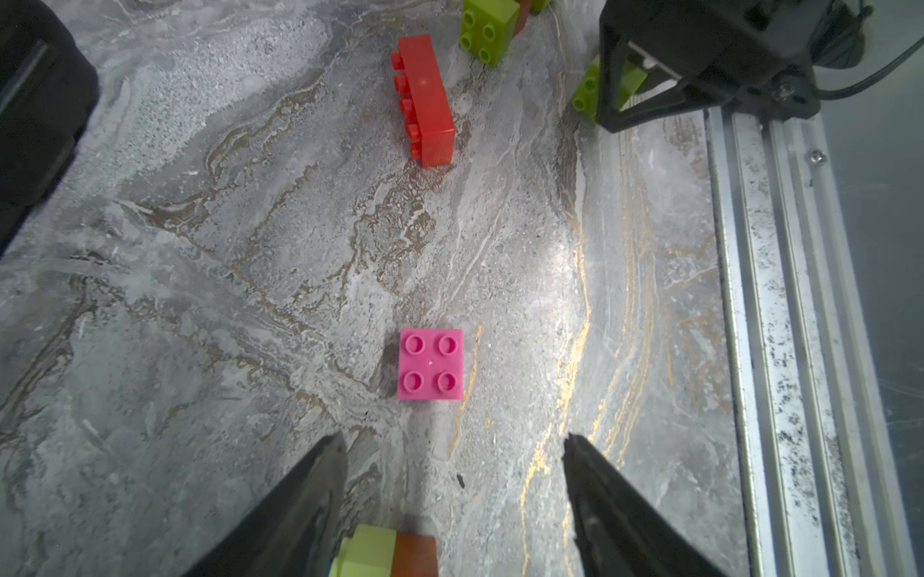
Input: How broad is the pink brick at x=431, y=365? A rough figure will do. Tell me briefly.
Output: roughly 31 millimeters
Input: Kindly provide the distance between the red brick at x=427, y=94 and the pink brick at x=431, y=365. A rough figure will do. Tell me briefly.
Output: Best guess: 133 millimeters.
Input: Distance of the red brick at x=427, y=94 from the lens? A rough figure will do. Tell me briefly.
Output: Its depth is about 175 millimeters.
